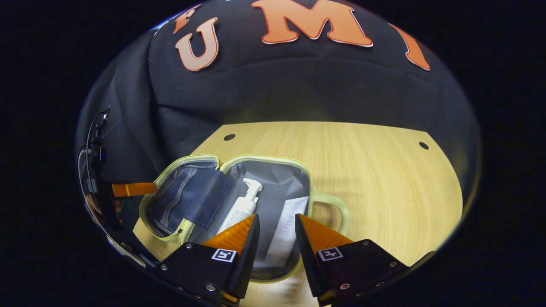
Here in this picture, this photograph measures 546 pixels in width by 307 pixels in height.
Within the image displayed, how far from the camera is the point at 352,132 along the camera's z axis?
443 mm

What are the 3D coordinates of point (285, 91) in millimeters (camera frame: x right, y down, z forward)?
(50, -317, 455)

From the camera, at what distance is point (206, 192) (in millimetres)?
241

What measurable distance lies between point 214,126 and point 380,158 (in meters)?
0.765

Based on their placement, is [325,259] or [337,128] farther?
[337,128]

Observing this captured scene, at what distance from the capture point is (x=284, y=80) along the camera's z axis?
41.4cm

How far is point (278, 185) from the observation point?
1.000 feet

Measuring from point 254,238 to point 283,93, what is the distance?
52.7cm

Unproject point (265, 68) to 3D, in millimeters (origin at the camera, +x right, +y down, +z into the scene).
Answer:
(-23, -388, 381)

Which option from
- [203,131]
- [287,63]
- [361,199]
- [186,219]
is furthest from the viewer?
[203,131]

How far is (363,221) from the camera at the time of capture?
0.218 m

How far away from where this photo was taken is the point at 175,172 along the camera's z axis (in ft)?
1.038

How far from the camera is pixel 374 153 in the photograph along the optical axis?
1.141 feet

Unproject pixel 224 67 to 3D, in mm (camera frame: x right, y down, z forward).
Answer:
(-181, -431, 386)

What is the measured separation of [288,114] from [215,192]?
18.25 inches

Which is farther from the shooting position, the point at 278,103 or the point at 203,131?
the point at 203,131

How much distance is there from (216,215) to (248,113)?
0.509 m

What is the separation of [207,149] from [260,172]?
13.08 inches

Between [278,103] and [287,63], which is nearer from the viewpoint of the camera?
[287,63]

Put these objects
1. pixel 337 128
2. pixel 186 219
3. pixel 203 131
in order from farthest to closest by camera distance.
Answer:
pixel 203 131, pixel 337 128, pixel 186 219

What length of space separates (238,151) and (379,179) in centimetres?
44.1

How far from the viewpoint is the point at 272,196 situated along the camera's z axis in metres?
0.289

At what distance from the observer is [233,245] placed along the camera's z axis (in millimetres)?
87
